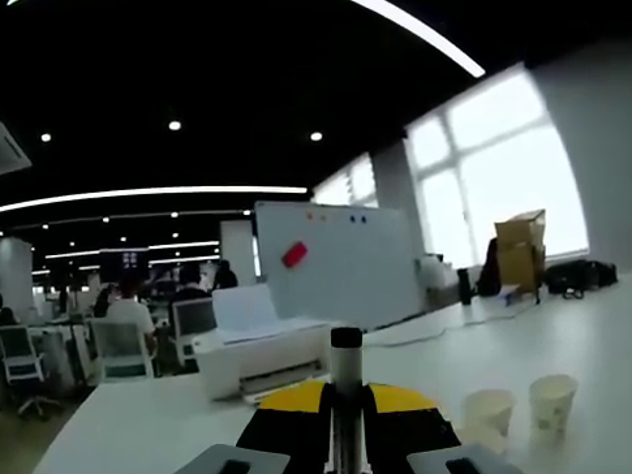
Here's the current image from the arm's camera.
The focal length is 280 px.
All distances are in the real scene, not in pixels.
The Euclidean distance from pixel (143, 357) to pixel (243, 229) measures 388 centimetres.
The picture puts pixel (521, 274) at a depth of 122 centimetres.
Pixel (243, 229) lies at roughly 546 centimetres from the camera.
